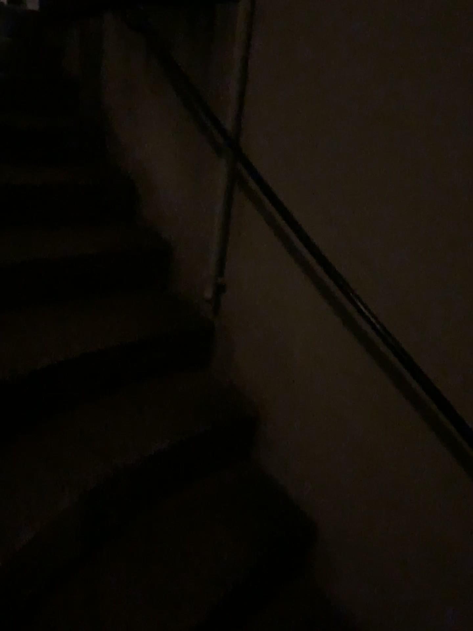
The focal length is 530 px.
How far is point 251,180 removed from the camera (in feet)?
5.20

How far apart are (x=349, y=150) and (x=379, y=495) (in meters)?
0.84

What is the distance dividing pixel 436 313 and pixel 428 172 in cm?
29

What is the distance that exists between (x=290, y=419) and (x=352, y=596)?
1.59 ft

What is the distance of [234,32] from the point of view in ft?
5.07

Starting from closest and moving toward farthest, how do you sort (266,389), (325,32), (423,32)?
1. (423,32)
2. (325,32)
3. (266,389)

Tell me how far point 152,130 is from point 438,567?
5.52ft

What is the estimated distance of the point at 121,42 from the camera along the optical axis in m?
2.15

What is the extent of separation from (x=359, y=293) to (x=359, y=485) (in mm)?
494

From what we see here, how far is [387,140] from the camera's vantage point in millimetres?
1168

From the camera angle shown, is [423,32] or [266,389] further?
[266,389]

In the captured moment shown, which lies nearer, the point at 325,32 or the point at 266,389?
the point at 325,32

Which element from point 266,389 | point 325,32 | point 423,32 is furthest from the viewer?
point 266,389

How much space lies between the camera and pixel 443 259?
3.58ft

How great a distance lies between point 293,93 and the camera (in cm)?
138

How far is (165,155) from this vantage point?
197 cm

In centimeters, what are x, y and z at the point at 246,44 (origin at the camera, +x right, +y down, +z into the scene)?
(3, -75, 150)

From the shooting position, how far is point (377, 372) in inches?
50.1

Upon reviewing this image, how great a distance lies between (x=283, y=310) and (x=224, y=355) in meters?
0.37

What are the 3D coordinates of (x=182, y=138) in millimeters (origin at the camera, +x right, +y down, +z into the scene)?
(-187, -598, 1858)

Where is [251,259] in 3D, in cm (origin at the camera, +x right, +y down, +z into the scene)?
(5, -15, 164)

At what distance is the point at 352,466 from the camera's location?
53.8 inches
